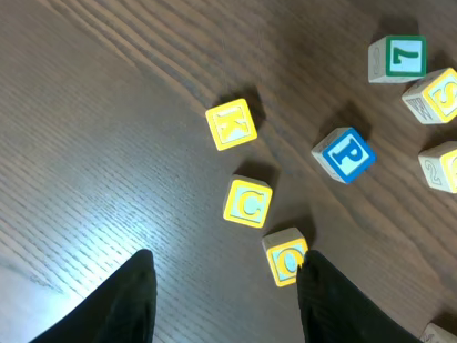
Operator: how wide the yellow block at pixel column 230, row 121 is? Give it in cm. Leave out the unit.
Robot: 3.0
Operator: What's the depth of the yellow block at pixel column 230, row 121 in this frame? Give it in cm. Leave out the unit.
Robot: 25.5
